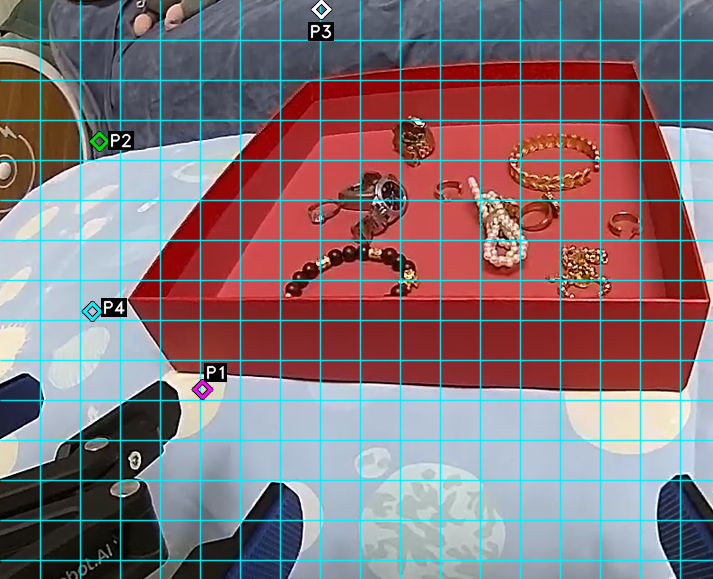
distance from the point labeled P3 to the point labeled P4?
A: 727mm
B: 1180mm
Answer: A
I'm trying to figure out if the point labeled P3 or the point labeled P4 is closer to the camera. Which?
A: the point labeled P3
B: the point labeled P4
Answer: B
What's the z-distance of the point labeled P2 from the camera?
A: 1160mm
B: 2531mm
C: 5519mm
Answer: A
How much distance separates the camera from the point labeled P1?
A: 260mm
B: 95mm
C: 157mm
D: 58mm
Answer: A
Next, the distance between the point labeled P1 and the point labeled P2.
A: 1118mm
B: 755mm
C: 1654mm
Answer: A
